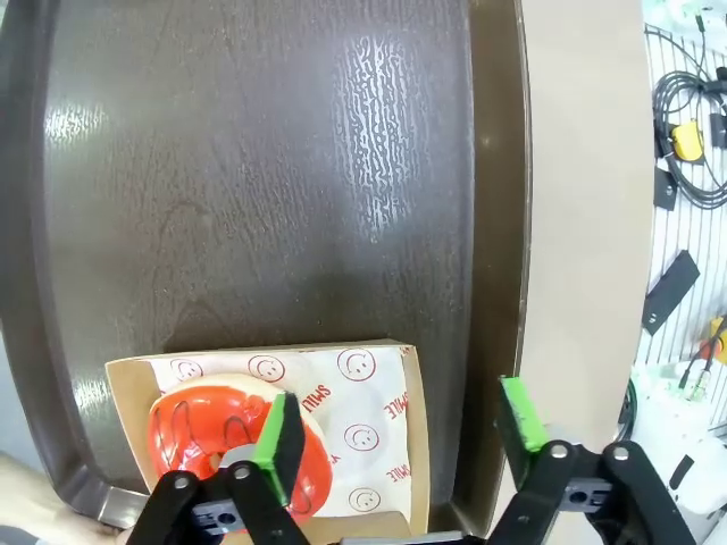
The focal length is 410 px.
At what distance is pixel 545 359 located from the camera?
0.435m

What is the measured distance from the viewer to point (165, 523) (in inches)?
2.99

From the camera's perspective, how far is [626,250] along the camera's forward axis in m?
0.406

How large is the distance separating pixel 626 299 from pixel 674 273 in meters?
0.240

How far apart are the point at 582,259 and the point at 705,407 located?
0.444 metres

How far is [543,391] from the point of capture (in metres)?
0.444

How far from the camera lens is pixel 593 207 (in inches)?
15.63

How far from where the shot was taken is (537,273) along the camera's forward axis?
16.27 inches

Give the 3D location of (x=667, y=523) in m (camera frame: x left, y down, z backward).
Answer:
(-0.067, 0.054, -0.060)

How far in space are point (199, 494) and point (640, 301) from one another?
1.648 feet

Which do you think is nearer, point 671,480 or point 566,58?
point 566,58

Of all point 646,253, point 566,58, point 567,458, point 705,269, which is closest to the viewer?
point 567,458

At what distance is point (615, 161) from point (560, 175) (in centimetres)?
7.5

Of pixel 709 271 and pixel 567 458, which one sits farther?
pixel 709 271

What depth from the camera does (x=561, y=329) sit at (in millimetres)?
427

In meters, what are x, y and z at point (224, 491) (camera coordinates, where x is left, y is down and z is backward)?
(0.034, 0.053, -0.088)

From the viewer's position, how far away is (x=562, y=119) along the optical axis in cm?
37.8

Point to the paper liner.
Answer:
[370,411]
